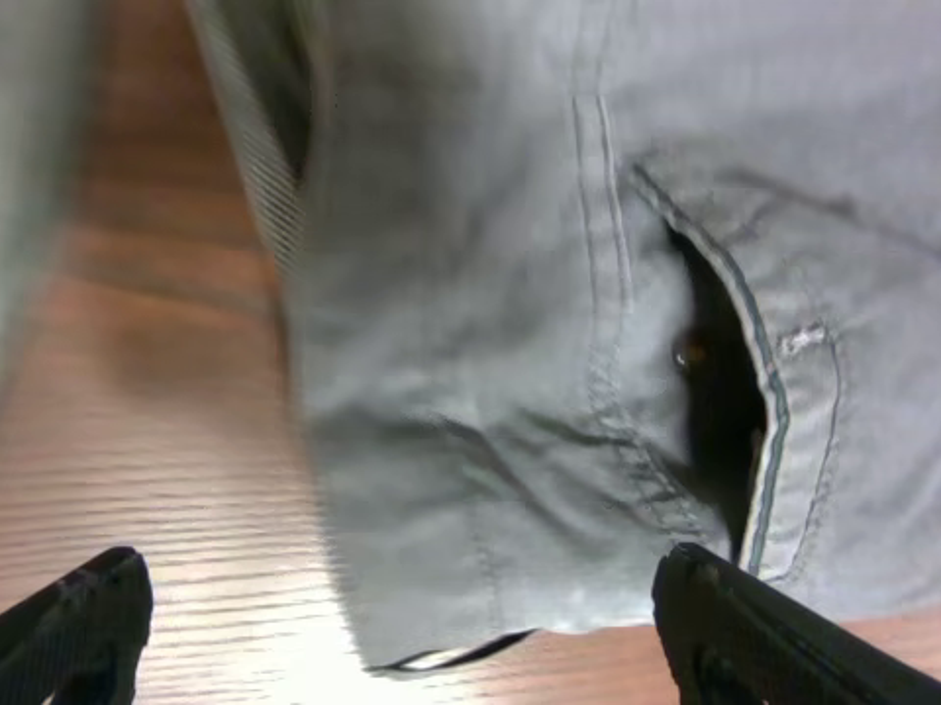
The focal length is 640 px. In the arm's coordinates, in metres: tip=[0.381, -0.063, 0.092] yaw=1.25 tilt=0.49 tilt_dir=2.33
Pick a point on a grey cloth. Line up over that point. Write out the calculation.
Grey cloth: pixel (610, 173)
Spot straight below the gripper: (319, 454)
Gap right in the picture: about 0.091 m
Gap up in the picture: about 0.089 m
Picture right, in the arm's axes = (cos(yaw), sin(yaw)) = (cos(1.25), sin(1.25)) = (0.315, 0.949)
Picture up, in the arm's axes = (-sin(yaw), cos(yaw)) = (-0.949, 0.315)
Move = gap right * picture right + gap up * picture up = 0.091 * (0.315, 0.949) + 0.089 * (-0.949, 0.315) = (-0.056, 0.114) m
New position = tip + move = (0.381, -0.063) + (-0.056, 0.114) = (0.325, 0.051) m
Length of the move = sqrt((-0.056)^2 + 0.114^2) = 0.127 m
Lined up before moving (within 0.02 m)? 0.127 >= 0.02, so no
